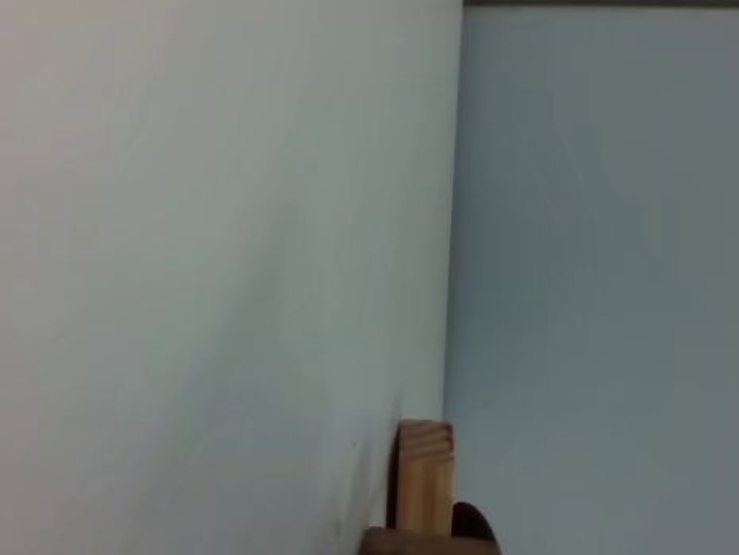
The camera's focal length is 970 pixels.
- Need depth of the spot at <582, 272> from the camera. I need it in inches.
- 18.8 inches
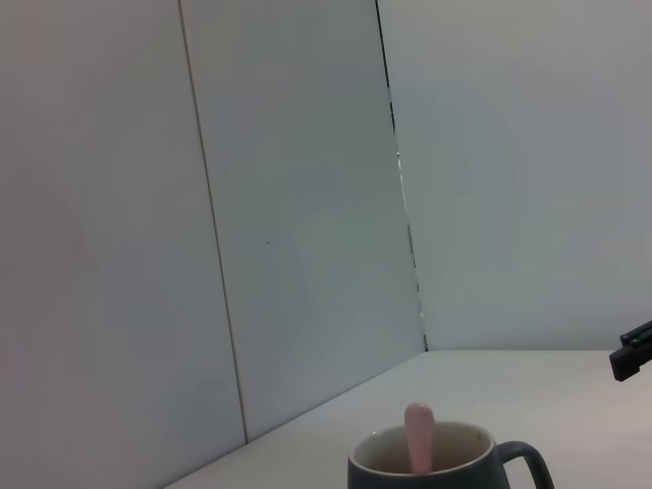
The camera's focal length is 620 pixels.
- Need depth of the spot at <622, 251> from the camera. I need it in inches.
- 32.1 inches
